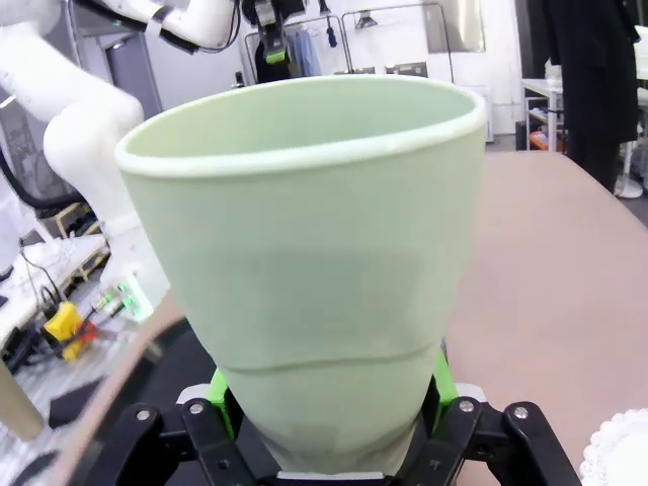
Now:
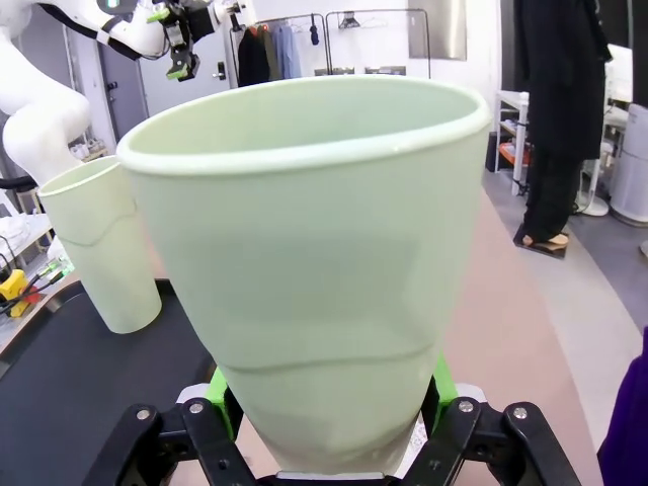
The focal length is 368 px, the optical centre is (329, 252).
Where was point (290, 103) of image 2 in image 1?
moved
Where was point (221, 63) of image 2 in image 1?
[238, 73]
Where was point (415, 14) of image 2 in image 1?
[430, 8]
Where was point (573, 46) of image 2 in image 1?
[603, 29]
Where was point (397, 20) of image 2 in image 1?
[413, 16]
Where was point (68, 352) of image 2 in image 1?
hidden
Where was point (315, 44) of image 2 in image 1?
[333, 46]
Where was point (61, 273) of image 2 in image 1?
[122, 304]
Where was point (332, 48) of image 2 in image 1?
[351, 48]
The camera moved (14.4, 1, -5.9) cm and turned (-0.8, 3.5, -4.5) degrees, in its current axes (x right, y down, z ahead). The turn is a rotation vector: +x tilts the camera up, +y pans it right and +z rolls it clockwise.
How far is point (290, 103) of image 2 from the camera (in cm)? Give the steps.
Same point in image 1: it moved, so can't triangulate
Estimated depth: about 10.7 cm
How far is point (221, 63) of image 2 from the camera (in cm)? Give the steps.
Same point in image 1: (238, 73)
Lens distortion: too large to triangulate
Estimated depth: about 347.9 cm
